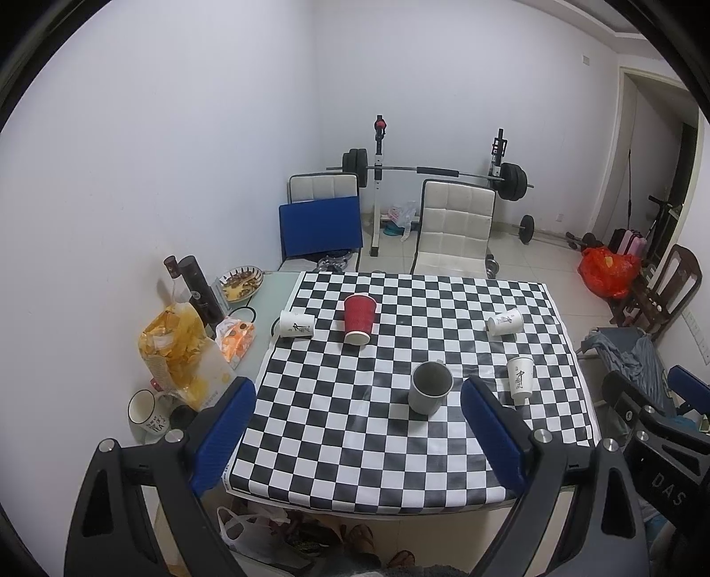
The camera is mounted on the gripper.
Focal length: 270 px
38 mm of clearance, enough for the upright red cup @ column 360, row 318? Reply YES or NO. -> NO
In this image, which is closer: the checkered table @ column 355, row 426 or the snack bag @ column 178, row 355? -> snack bag
Tell me which of the upright red cup @ column 360, row 318 and the upright white paper cup @ column 520, row 378 sits nearer to the lens. -> upright white paper cup
The upright red cup @ column 360, row 318, length end to end, in millimeters? Number only. -> 134
camera to the bowl @ column 242, row 284 distance pls
Give it in millimeters. Number only. -> 886
